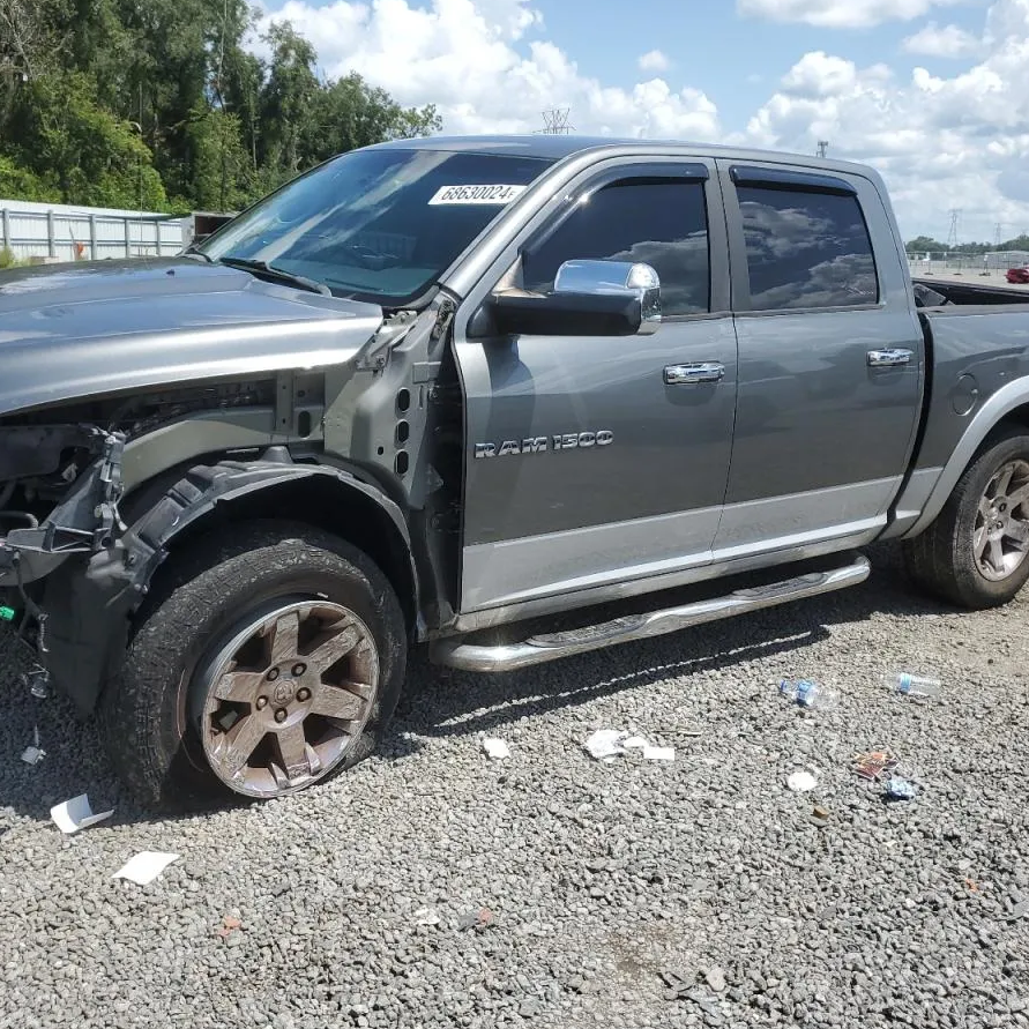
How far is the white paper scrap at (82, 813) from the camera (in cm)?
337.9
